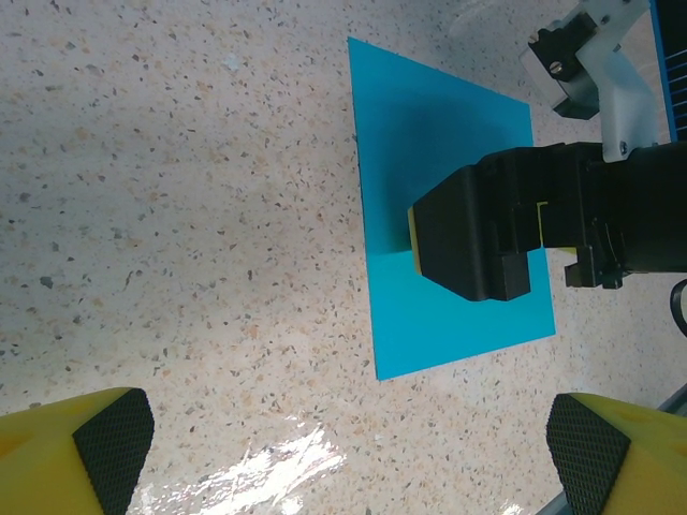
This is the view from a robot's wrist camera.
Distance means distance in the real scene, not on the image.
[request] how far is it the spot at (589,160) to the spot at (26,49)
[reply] Around 0.216 meters
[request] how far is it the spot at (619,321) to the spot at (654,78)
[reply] Around 0.389 meters
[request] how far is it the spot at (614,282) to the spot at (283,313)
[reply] Around 0.147 meters
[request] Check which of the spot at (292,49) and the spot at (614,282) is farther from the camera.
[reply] The spot at (292,49)
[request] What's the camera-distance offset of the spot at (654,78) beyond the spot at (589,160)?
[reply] Around 0.406 meters
